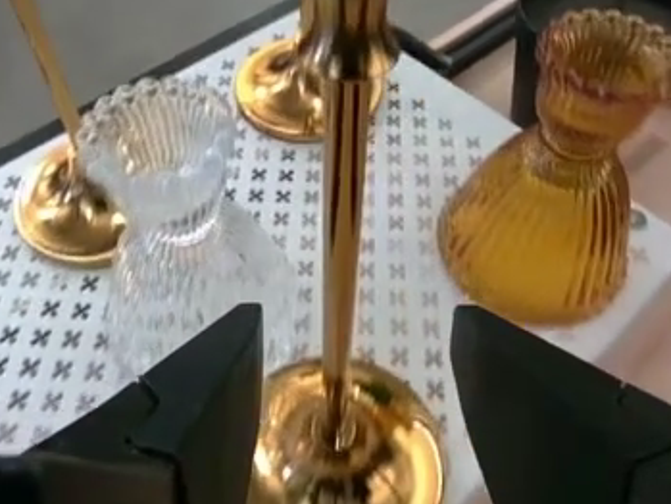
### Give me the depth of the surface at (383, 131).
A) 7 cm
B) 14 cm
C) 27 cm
C

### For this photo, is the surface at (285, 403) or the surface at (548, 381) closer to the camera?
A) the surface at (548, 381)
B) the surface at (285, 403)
A

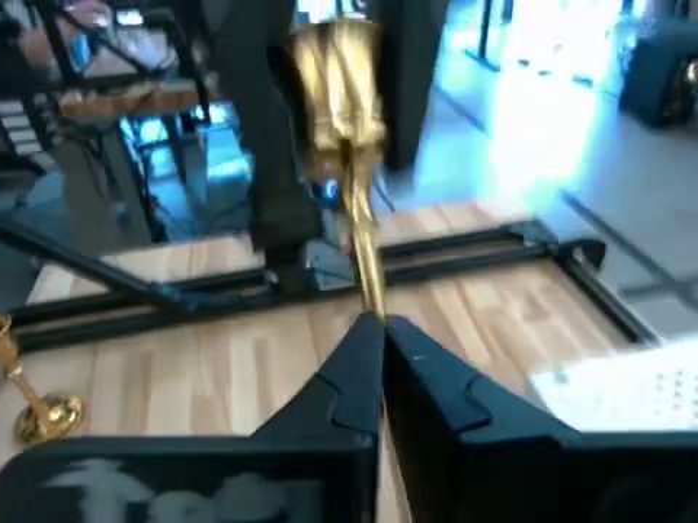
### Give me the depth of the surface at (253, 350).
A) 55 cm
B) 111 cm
A

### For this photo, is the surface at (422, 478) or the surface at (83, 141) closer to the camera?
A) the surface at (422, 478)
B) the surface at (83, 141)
A

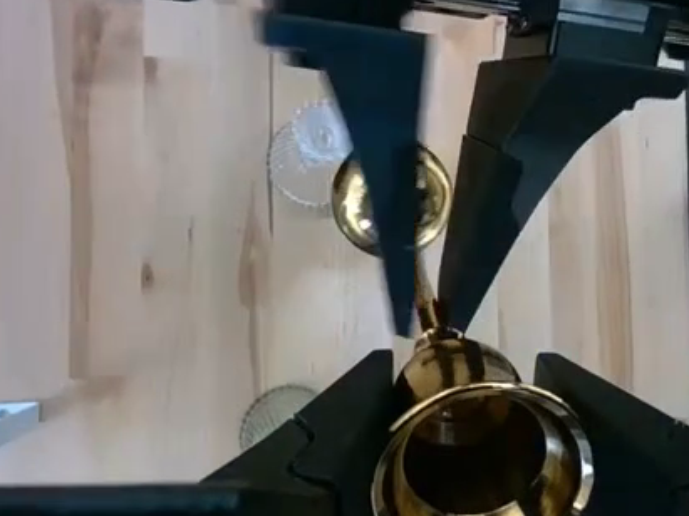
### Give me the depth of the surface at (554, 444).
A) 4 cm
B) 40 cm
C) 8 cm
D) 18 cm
C

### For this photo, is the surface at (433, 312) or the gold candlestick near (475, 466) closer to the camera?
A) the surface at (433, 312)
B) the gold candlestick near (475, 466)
B

